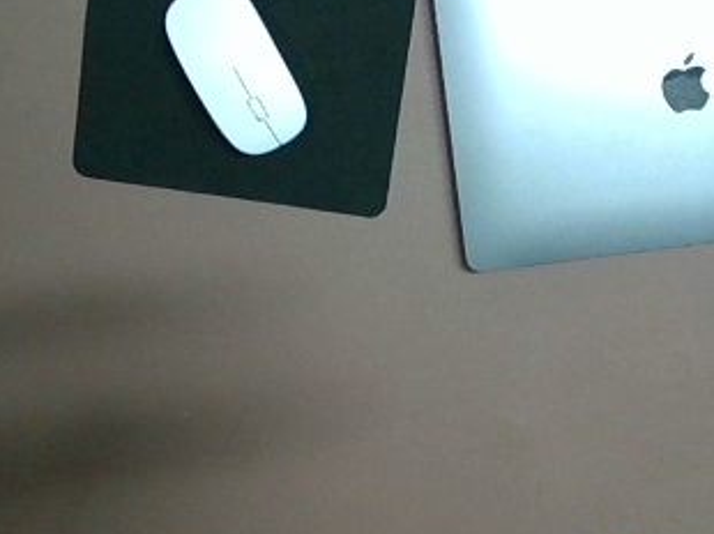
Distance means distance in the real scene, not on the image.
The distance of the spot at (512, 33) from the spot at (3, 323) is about 39 cm.
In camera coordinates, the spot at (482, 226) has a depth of 58 cm.
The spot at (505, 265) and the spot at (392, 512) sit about 19 cm from each other.
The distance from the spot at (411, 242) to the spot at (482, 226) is 5 cm.
